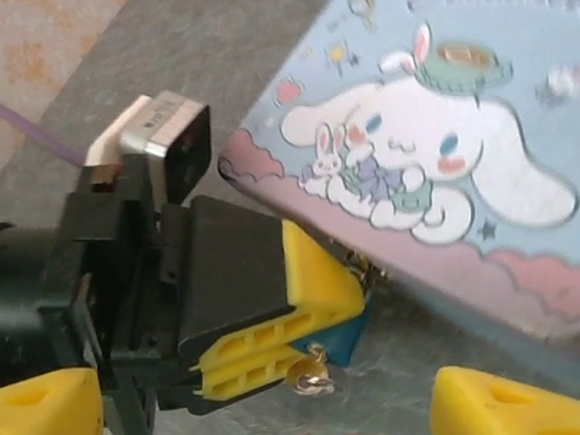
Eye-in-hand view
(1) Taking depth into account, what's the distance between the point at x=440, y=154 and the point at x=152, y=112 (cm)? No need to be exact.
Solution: 12cm
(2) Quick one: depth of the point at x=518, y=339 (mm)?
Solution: 172mm
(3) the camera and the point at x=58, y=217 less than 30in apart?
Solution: Yes
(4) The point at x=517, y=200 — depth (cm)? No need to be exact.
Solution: 17cm
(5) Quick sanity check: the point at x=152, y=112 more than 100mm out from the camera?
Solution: Yes
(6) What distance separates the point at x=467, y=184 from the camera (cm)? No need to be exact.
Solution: 18cm
